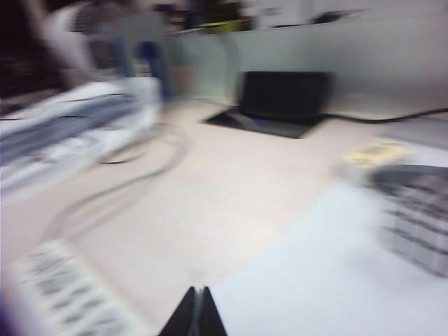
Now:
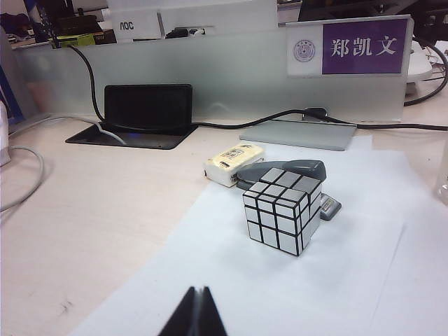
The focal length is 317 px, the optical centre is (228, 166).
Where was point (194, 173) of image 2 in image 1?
[325, 167]
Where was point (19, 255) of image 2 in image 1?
[160, 218]
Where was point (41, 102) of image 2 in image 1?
[186, 85]
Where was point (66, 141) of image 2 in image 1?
[205, 121]
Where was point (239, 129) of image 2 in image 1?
[380, 125]
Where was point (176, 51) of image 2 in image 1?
[320, 37]
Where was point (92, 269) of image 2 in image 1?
[219, 243]
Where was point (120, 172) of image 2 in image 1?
[249, 156]
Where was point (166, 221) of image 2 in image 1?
[291, 212]
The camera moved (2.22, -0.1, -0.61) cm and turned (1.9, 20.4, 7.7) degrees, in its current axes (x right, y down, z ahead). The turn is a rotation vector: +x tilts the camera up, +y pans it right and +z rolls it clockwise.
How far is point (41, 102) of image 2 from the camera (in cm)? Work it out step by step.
Match in image 1: (186, 85)
Lens distortion: small
With the camera's turn undone = (186, 85) rotated by (-1.9, -20.4, -7.7) degrees = (49, 102)
Disparity in x = 49 − 41 = 8 px, too small to triangulate
Estimated depth ≈ 86.4 cm
